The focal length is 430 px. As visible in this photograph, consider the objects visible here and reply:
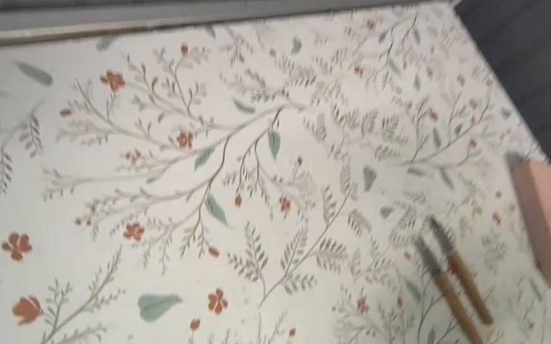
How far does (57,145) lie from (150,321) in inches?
5.49

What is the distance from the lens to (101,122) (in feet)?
1.13

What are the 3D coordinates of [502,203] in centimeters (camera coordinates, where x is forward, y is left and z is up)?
(56.3, -30.5, -3.9)

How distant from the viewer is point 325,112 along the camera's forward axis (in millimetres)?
470

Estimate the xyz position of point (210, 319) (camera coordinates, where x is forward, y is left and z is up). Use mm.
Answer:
(324, 48, -103)

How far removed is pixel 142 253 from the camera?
0.32m

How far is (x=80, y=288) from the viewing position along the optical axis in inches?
11.48

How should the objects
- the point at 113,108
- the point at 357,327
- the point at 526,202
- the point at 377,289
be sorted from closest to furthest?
the point at 113,108 < the point at 357,327 < the point at 377,289 < the point at 526,202

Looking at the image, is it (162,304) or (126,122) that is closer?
(162,304)

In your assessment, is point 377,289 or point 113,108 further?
point 377,289

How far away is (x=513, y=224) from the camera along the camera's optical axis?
1.827 ft

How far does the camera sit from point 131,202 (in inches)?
12.98

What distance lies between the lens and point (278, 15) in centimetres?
50.4

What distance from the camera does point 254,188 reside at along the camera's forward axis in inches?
15.32

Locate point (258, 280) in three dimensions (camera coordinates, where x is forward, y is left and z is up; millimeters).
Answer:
(355, 13, -84)

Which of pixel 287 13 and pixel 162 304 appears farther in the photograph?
pixel 287 13

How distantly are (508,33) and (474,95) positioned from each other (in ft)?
0.57

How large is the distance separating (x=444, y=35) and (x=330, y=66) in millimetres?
279

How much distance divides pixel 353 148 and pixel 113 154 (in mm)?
251

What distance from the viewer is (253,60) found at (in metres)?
0.45

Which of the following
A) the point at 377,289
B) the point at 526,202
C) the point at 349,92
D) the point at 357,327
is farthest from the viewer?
the point at 526,202

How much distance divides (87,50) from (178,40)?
0.278ft

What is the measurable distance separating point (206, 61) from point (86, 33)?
0.11 m
